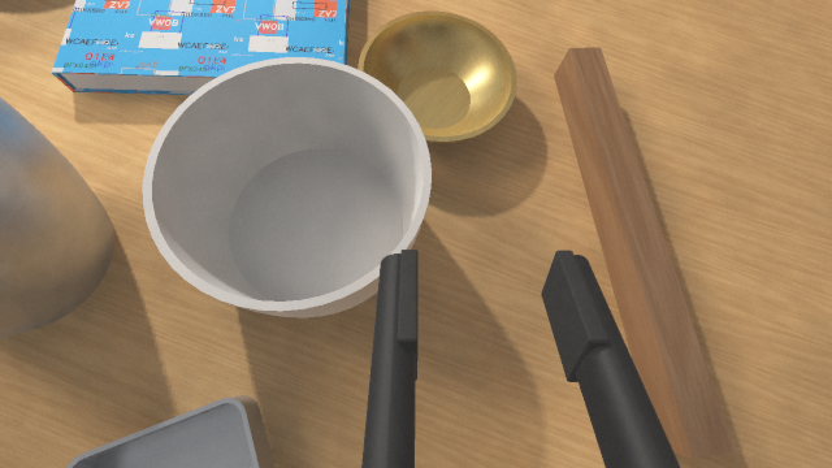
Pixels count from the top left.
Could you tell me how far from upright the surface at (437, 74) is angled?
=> 89°.
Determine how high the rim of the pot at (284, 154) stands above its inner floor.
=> 6.4 cm.
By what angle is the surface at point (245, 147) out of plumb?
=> 7°.
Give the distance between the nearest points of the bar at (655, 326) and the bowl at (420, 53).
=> 3.9 cm.
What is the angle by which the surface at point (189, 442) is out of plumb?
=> 90°.
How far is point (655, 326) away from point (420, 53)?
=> 21.3 cm.
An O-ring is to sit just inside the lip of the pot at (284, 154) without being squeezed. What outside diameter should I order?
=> 11.0 cm.
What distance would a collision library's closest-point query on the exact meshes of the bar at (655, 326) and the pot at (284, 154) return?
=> 10.8 cm.
